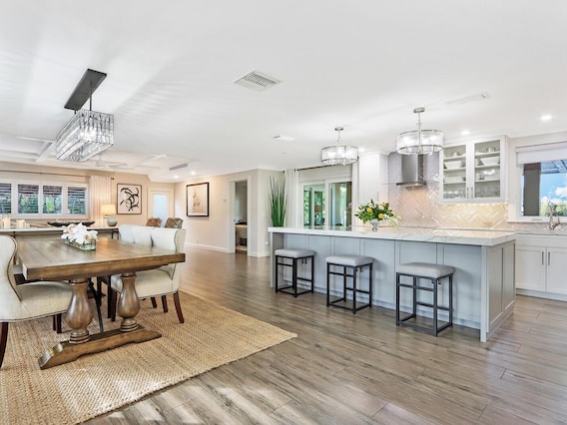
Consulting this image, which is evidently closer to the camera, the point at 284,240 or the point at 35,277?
the point at 35,277

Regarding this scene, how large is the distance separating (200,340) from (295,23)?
2.59 m

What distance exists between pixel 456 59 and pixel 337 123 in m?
1.97

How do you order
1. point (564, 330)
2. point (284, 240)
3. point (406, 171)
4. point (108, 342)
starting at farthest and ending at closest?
point (406, 171) → point (284, 240) → point (564, 330) → point (108, 342)

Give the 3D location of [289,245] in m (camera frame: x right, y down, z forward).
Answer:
(0.09, 0.51, 4.96)

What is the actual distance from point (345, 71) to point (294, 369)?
2.48 metres

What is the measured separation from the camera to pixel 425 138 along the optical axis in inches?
146

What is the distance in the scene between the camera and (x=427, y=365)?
8.02 feet

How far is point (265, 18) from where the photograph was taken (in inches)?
82.5

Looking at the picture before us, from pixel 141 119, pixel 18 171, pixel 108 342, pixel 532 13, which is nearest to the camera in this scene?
pixel 532 13

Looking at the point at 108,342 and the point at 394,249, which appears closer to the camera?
the point at 108,342

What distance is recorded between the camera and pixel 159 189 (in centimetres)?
1137

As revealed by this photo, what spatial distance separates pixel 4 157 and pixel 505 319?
10143 millimetres

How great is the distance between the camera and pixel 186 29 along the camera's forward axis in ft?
7.17

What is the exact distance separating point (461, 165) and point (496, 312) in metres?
3.02

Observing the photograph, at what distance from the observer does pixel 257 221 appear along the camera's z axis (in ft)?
27.5

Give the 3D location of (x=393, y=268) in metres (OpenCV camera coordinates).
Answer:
(1.27, 0.65, 3.83)

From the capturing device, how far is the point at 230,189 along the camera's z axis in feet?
30.4

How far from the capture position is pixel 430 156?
6059 mm

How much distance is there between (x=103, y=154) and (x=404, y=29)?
7.57 meters

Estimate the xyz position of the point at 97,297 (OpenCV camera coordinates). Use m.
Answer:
(-1.96, 0.90, 3.36)

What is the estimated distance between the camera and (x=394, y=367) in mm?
2404

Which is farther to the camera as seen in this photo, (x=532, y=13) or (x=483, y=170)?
(x=483, y=170)
